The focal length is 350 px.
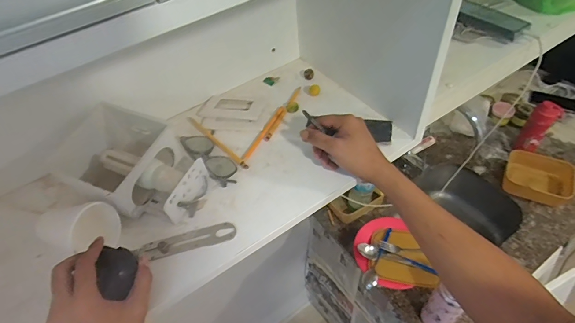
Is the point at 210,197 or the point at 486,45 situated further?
the point at 486,45

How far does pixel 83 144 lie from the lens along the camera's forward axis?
56.6cm

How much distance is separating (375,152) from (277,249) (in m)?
1.49

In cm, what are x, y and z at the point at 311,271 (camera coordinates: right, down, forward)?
(11.2, 51.3, 161.9)

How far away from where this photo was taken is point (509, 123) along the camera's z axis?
55.56 inches

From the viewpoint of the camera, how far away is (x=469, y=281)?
40.9cm

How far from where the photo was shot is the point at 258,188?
0.53 meters

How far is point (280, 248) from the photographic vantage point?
191.1 cm

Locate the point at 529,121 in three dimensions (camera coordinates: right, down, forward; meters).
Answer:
(0.887, -0.147, 1.272)

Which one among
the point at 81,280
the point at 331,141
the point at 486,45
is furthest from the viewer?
the point at 486,45

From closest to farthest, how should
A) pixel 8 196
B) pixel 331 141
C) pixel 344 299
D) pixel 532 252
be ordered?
pixel 331 141
pixel 8 196
pixel 532 252
pixel 344 299

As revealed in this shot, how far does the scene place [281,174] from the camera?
0.55m

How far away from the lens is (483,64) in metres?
0.70

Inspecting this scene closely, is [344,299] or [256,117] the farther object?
[344,299]

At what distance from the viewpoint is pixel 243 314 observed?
1822 millimetres

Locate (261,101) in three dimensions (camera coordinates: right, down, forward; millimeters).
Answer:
(-51, -119, 692)

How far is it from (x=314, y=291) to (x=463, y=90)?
50.72 inches

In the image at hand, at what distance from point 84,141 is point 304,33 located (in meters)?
0.45

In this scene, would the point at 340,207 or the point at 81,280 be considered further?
the point at 340,207

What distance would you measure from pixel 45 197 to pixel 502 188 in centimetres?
133.9

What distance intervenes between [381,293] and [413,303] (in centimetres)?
13.6

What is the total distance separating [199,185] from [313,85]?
29.6cm

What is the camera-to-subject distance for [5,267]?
19.19 inches
